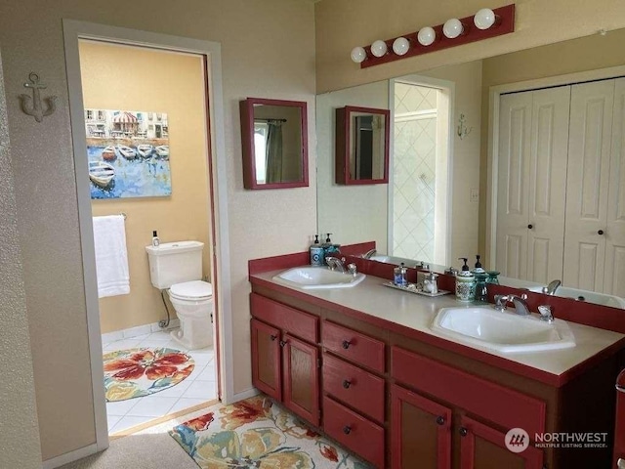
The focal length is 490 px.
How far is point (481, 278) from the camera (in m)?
2.230
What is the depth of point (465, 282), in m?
2.227
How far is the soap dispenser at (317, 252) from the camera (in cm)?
310.4
